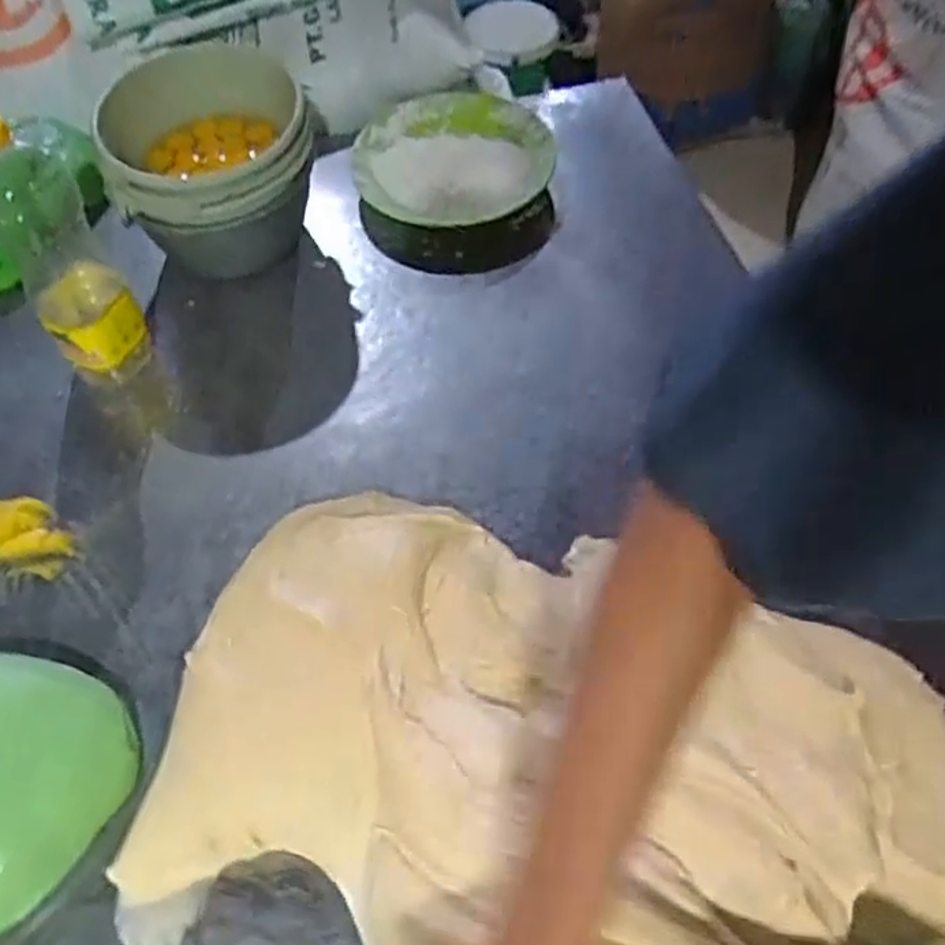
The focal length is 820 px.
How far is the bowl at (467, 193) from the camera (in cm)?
90.9
